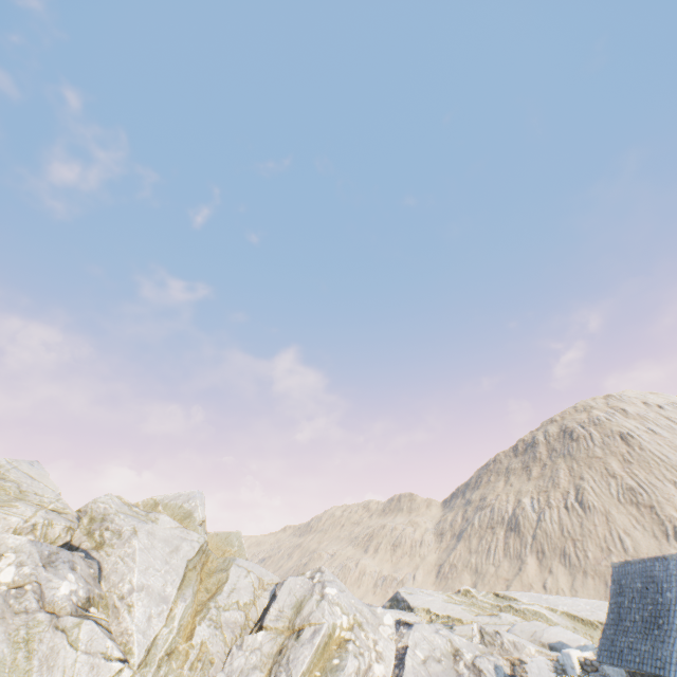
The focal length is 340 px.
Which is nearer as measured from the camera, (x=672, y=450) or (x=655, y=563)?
(x=655, y=563)

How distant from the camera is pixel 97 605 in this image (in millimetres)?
15203

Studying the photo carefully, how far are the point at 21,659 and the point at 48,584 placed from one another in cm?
253

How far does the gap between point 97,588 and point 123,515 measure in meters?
4.14

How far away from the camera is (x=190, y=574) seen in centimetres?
1906

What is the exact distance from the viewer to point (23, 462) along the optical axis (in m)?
21.5

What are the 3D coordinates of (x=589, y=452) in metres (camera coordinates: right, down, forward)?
(56.87, 25.74, 76.62)

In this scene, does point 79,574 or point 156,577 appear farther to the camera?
point 156,577

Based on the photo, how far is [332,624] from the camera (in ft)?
54.5

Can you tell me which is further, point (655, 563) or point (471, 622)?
point (471, 622)

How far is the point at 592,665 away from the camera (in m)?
16.0

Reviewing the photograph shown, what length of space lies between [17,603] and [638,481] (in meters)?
84.9

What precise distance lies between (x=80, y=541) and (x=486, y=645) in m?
23.2

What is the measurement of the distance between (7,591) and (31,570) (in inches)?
41.8

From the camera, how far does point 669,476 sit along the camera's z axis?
198 feet

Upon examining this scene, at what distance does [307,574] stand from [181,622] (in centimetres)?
735

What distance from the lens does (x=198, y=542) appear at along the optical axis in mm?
20422

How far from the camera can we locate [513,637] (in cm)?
1953

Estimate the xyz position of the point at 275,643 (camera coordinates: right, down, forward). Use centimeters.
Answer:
(-303, 1469, 1630)

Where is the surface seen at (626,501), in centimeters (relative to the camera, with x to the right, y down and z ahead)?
(5093, 2888, 5981)

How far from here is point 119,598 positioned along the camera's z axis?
1555cm

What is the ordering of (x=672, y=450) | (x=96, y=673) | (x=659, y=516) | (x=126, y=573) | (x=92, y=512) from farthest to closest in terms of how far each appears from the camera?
(x=672, y=450) → (x=659, y=516) → (x=92, y=512) → (x=126, y=573) → (x=96, y=673)

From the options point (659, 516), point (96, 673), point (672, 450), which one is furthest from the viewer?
point (672, 450)
